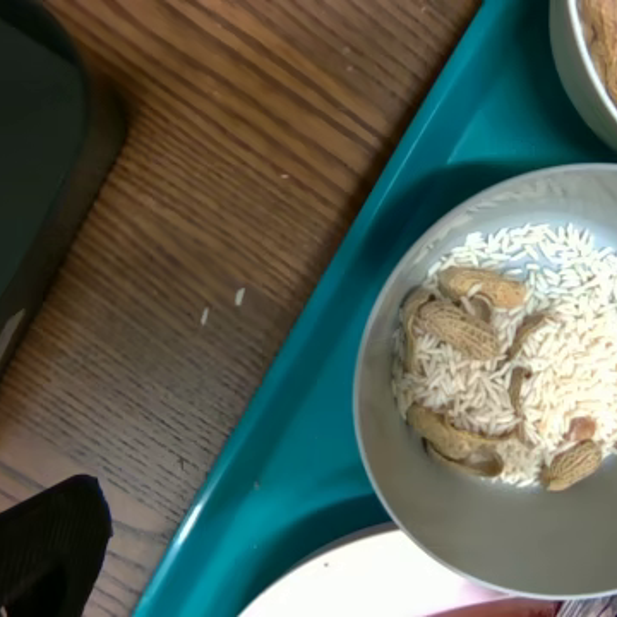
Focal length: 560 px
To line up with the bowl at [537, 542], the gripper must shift right.
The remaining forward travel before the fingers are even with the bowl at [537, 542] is 2.0 in.
